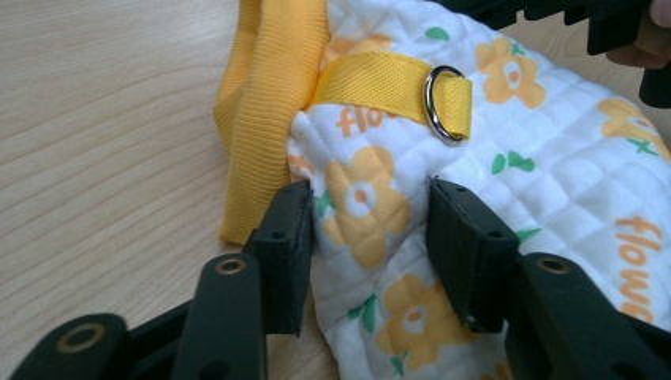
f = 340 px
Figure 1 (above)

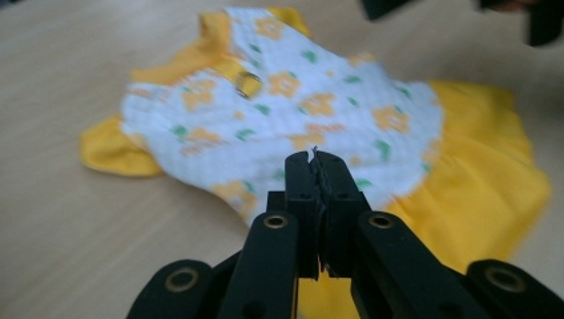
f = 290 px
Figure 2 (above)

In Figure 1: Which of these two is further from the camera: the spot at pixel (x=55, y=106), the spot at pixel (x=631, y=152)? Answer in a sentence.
Of the spot at pixel (x=55, y=106) and the spot at pixel (x=631, y=152), the one sitting further away is the spot at pixel (x=55, y=106).
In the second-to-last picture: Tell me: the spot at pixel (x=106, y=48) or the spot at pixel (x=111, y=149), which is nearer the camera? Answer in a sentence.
Measured from the camera, the closer of the spot at pixel (x=106, y=48) and the spot at pixel (x=111, y=149) is the spot at pixel (x=111, y=149).
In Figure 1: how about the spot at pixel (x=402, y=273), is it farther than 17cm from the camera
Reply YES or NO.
NO
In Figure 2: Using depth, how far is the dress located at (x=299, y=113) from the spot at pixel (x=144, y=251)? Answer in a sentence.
The dress located at (x=299, y=113) and the spot at pixel (x=144, y=251) are 14.9cm apart.
